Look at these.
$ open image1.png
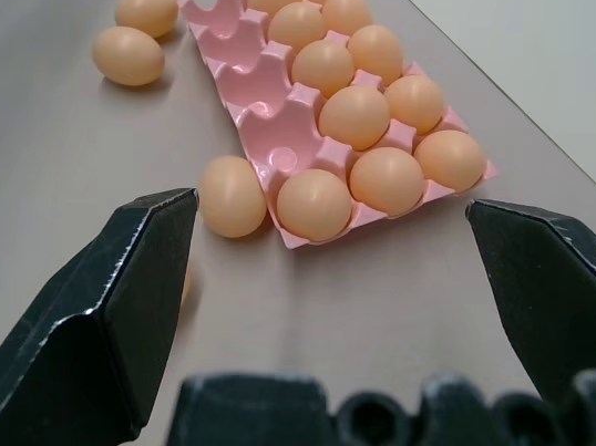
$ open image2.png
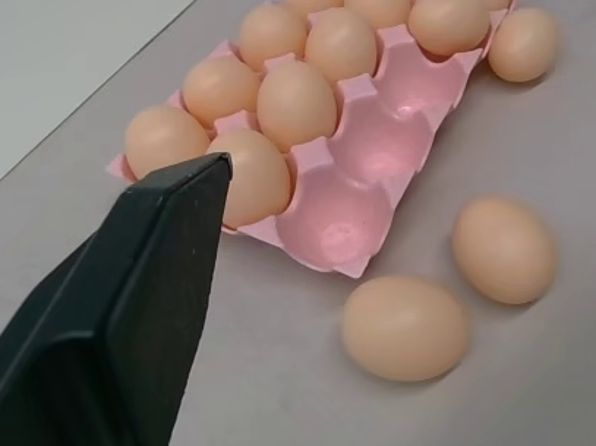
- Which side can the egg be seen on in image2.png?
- right
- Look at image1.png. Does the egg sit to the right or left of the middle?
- left
